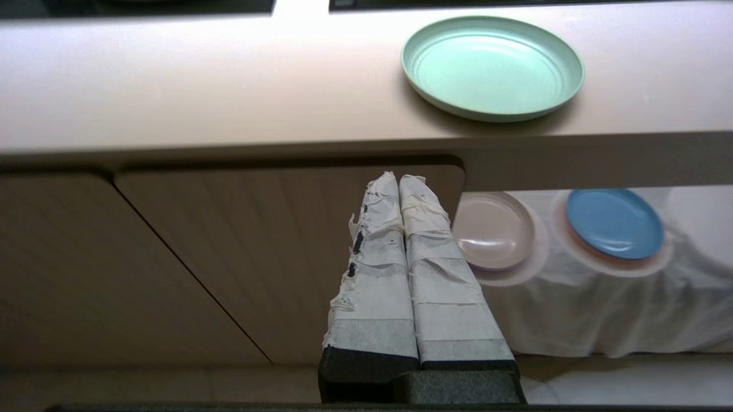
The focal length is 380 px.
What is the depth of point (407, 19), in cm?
52.2
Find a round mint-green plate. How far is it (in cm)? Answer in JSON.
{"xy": [489, 66], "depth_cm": 43.5}
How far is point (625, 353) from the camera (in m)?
0.855
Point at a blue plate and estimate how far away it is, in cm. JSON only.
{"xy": [614, 221], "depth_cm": 79.8}
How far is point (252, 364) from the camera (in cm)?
104.1
